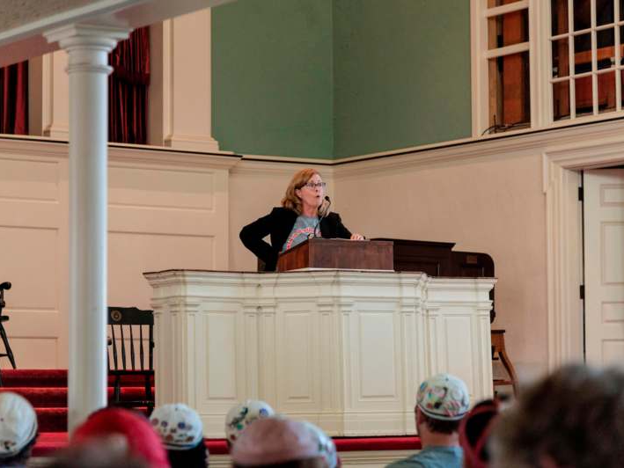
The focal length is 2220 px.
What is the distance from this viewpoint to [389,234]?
20283 millimetres

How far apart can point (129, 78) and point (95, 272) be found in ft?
35.7

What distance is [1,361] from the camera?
18.1 m

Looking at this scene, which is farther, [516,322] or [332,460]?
[516,322]

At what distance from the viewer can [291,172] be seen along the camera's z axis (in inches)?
828

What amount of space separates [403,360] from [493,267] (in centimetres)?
496

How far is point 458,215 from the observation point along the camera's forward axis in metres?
19.4

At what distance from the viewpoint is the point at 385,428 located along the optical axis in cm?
1253

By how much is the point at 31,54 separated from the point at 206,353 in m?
2.56

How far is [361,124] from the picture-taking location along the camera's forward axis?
21.2 m

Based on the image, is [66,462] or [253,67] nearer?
[66,462]

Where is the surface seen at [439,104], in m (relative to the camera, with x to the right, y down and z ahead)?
(1.15, -1.17, 19.91)

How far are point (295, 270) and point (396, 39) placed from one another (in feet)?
27.4

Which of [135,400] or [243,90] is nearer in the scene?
[135,400]

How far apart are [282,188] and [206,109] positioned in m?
1.30

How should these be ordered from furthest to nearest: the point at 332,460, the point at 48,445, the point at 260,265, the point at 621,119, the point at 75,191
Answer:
the point at 621,119
the point at 260,265
the point at 48,445
the point at 75,191
the point at 332,460

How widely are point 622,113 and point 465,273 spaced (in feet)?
5.79

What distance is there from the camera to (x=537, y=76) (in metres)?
18.6

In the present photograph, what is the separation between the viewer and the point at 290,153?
69.5ft

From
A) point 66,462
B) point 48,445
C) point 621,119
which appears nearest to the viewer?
point 66,462

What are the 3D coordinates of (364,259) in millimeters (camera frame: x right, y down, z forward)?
(299, 147, 12557)

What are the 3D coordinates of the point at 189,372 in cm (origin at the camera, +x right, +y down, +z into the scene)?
(-68, 77, 1237)

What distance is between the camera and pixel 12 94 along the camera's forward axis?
19.7 metres
